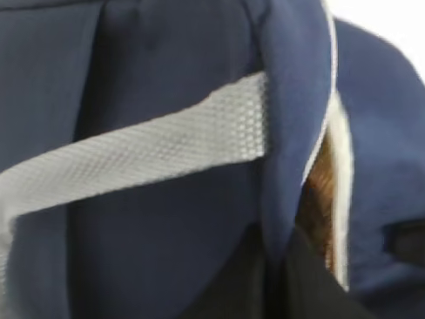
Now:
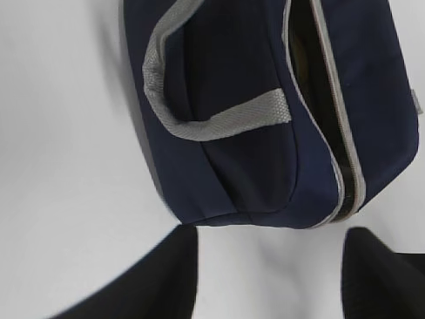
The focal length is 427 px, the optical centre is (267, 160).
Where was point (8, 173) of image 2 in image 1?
out of view
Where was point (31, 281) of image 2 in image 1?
out of view
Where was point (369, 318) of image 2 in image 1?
on the gripper
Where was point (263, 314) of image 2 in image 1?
out of view
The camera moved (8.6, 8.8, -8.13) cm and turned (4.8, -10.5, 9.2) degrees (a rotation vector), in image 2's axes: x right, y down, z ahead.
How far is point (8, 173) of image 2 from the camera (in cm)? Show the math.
In image 1: out of view, so can't triangulate
Depth ≈ 37.2 cm
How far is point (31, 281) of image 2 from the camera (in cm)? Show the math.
In image 1: out of view, so can't triangulate
Depth ≈ 36.7 cm
